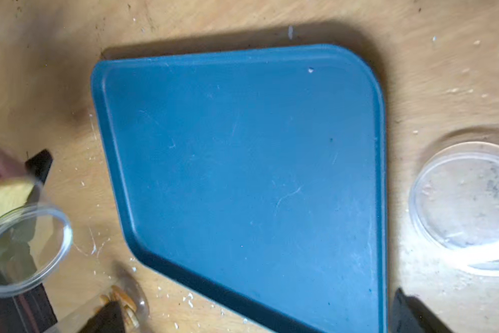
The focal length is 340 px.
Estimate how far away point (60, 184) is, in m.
0.512
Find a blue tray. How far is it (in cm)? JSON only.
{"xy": [246, 137], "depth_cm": 26.1}
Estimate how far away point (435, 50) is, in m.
0.173
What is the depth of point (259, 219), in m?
0.274
